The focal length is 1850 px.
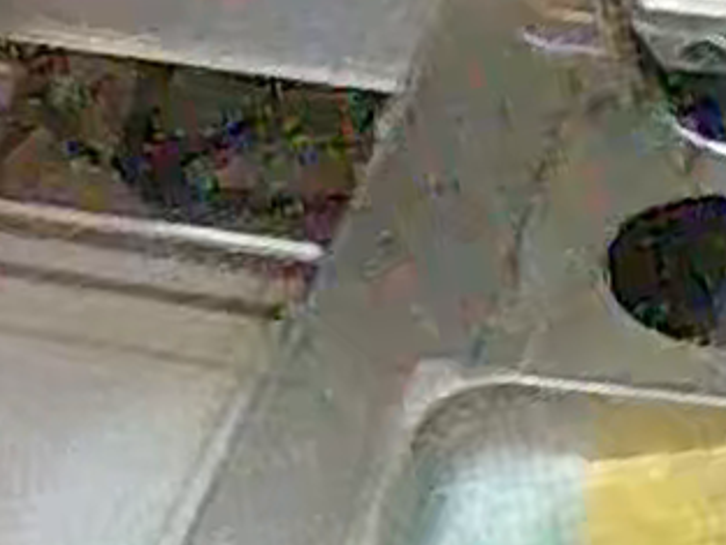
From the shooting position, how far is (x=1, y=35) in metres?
1.861

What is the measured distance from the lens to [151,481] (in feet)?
7.046

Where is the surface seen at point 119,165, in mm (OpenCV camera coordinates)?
(-250, -109, 1942)

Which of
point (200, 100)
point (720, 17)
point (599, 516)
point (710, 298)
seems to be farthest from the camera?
point (200, 100)

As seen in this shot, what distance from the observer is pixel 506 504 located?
2.543 feet

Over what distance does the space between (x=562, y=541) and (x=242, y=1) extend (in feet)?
3.427

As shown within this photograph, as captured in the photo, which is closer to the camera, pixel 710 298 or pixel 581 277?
pixel 710 298

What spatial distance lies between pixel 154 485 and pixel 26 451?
5.96 inches

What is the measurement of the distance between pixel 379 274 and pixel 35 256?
409 millimetres

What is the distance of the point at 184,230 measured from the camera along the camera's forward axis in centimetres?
204.4

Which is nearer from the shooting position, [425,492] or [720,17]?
[425,492]

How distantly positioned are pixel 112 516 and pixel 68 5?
653mm

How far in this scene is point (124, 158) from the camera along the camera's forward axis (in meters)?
1.935

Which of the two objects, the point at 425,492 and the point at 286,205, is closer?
the point at 425,492

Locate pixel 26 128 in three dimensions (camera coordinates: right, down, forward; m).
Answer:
(-0.337, -0.144, 1.912)

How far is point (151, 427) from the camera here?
7.038 feet

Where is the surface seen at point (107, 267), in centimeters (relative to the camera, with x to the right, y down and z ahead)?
(-28.7, -0.4, 212.5)

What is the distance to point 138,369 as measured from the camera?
2.151 m

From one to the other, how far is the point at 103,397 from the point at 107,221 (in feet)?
0.716

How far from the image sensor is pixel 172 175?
1.921m

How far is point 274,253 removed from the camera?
2.018m

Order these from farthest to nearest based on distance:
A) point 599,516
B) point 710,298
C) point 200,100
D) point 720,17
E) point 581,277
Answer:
point 200,100 > point 581,277 > point 720,17 > point 710,298 > point 599,516

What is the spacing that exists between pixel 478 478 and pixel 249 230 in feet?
4.063
